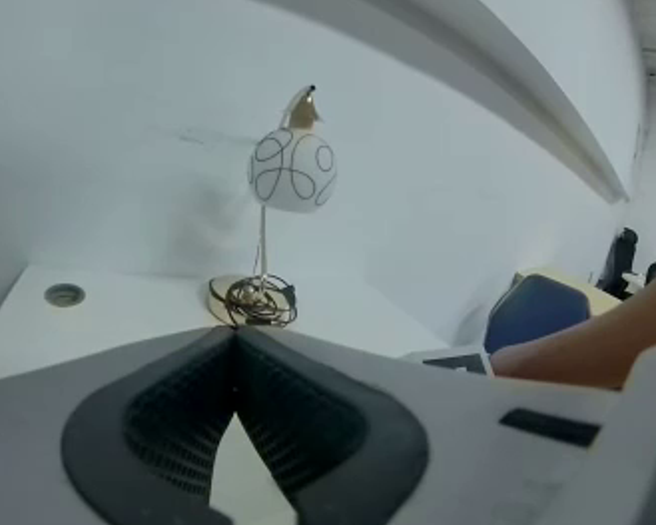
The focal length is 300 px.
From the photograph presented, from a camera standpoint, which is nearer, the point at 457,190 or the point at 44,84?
the point at 44,84

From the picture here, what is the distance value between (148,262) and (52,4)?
49.5cm

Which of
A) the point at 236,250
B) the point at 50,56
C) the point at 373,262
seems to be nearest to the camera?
the point at 50,56

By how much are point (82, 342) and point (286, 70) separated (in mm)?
567

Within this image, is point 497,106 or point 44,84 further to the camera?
point 497,106

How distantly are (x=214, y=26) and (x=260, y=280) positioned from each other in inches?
18.96

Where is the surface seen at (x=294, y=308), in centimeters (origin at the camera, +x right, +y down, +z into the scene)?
(-6.5, 9.2, 61.5)

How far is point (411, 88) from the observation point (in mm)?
665

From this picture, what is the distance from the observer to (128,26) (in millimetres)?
299

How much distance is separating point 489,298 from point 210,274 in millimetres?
1315

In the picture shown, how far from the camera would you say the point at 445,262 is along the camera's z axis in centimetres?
106.3

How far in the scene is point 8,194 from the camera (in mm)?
309

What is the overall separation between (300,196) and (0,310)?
47.1 centimetres

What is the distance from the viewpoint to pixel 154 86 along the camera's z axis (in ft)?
1.214

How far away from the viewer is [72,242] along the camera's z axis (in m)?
0.413

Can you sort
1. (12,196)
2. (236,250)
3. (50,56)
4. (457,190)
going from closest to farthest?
1. (50,56)
2. (12,196)
3. (236,250)
4. (457,190)

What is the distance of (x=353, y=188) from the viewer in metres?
0.696

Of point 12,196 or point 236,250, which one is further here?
point 236,250

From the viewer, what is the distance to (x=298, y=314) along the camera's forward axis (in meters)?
0.612

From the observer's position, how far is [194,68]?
0.392 metres

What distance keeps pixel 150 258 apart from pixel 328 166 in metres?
0.379

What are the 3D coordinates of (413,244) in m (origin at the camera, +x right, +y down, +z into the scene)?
(0.251, -0.047, 0.915)

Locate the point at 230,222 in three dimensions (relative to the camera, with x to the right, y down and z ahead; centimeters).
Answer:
(-18.9, -7.5, 56.7)
